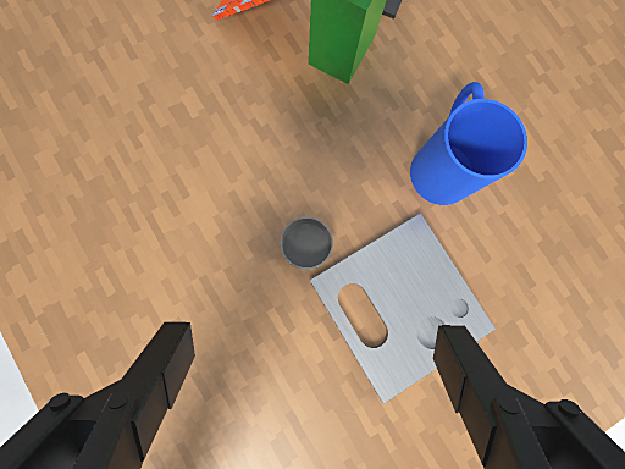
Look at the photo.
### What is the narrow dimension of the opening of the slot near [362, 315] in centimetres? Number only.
3

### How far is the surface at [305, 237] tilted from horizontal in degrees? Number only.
0

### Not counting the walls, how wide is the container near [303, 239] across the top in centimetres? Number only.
5

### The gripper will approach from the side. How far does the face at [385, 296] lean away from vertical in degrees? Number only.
90

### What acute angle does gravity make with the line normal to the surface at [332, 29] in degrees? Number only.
90

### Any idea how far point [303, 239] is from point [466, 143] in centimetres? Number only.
21

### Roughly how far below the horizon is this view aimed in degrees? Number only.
81

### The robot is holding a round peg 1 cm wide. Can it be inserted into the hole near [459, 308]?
Yep

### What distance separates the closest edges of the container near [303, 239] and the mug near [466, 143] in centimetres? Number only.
11

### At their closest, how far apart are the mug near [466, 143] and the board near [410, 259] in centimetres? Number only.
2

